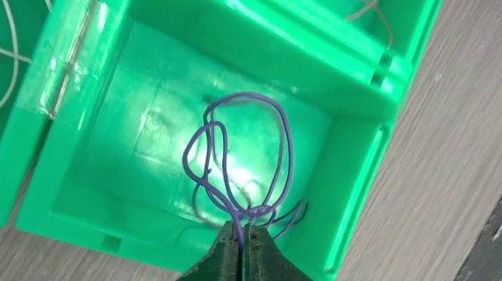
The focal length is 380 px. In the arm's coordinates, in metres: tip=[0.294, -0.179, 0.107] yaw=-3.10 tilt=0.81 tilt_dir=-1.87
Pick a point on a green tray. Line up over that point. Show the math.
Green tray: pixel (195, 37)
Where the gripper would land: (197, 195)
Gap right in the image ~ -0.004 m
Gap up in the image ~ 0.090 m
Image right, in the arm's axes = (cos(yaw), sin(yaw)) = (cos(-3.10), sin(-3.10)) = (-0.999, -0.042)
Image up, in the arm's axes = (-sin(yaw), cos(yaw)) = (0.042, -0.999)
Move = gap right * image right + gap up * image up = -0.004 * (-0.999, -0.042) + 0.090 * (0.042, -0.999) = (0.008, -0.090) m
Goal = tip + move = (0.294, -0.179) + (0.008, -0.090) = (0.302, -0.269) m
Distance to move = sqrt(0.008**2 + (-0.090)**2) = 0.090 m
Lined up before the move (within 0.02 m)? 0.090 >= 0.02, so no
